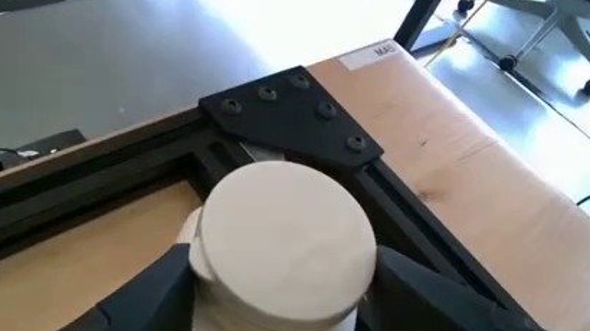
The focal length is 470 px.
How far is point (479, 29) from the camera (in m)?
2.091
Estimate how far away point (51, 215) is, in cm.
16.5
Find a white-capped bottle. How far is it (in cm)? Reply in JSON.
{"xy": [277, 272], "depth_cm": 9.4}
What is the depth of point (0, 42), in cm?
133.1
